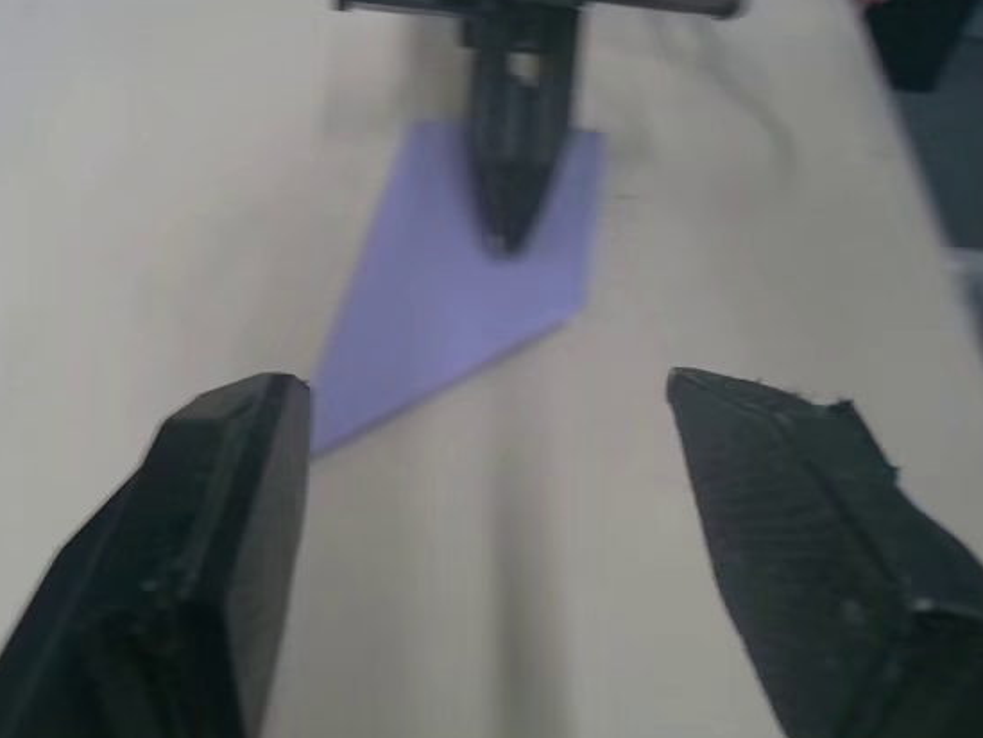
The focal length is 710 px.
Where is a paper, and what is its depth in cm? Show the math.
Pixel: (452, 289)
Edges: (361, 257), (550, 330)
Size in pixels = √((550 - 361)² + (330 - 257)²) = 203 px
Physical size ≈ 6.7 cm
Distance = focal length · physical size / size in pixels = 710 · 6.7 / 203 = 23.4 cm
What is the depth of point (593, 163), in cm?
25.5
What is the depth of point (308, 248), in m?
0.241
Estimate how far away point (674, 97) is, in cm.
27.5
